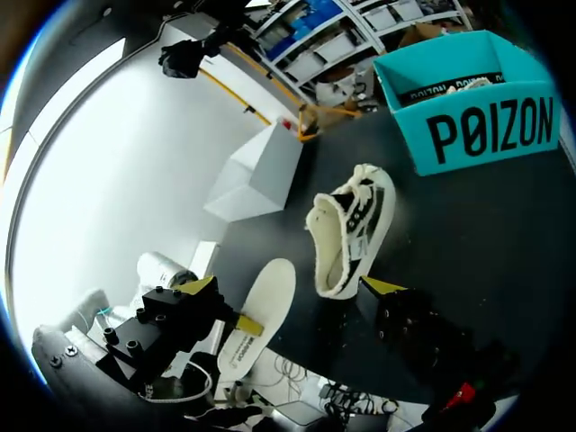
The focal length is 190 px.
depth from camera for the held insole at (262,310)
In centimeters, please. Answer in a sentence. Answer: In camera coordinates, the held insole at (262,310) has a depth of 28.8 centimeters.
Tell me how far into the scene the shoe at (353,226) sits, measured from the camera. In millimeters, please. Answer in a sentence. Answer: The shoe at (353,226) has a depth from the camera of 273 millimeters.
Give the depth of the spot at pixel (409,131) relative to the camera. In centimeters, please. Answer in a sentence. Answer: Looking through the camera, the spot at pixel (409,131) is about 23.0 centimeters away.
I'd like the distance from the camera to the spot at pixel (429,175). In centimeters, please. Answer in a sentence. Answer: Relative to the camera, the spot at pixel (429,175) sits at a depth of 28.5 centimeters.
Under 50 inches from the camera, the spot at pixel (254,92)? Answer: No
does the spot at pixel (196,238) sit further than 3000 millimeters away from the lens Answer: No
